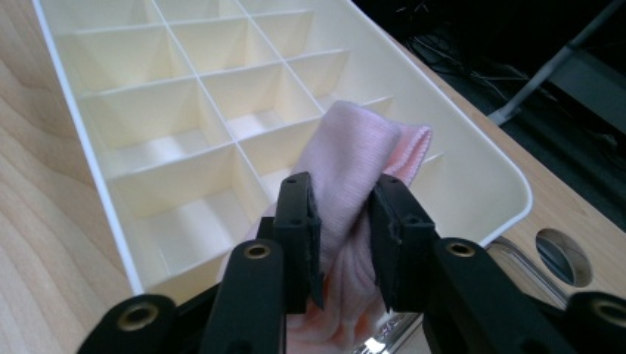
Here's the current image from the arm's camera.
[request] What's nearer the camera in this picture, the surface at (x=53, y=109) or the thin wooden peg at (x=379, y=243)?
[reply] Not in the image
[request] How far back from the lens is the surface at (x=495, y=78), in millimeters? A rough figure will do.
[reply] 1659
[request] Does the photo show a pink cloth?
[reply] Yes
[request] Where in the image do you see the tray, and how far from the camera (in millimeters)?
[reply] (x=102, y=183), 122 millimeters
